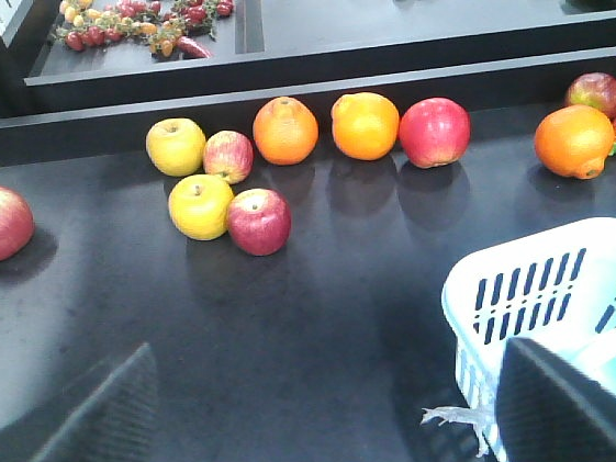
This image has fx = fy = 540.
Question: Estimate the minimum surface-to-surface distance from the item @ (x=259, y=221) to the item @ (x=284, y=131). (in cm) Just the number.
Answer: 10.7

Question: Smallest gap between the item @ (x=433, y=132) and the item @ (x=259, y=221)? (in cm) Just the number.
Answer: 18.6

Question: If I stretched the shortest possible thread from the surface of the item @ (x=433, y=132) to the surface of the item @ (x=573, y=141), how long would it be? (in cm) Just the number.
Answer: 8.2

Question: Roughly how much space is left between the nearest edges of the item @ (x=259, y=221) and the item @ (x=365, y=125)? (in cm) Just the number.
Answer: 14.0

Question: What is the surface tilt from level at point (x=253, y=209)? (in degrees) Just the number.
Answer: 9

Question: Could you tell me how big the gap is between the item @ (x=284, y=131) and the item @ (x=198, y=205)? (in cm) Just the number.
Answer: 9.3

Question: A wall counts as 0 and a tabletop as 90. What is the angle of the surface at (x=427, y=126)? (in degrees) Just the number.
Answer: 43

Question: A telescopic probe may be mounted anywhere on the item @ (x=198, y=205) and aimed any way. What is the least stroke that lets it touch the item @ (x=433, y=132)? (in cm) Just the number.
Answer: 23.2

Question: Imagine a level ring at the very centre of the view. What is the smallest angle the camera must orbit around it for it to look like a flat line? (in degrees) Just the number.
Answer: 47

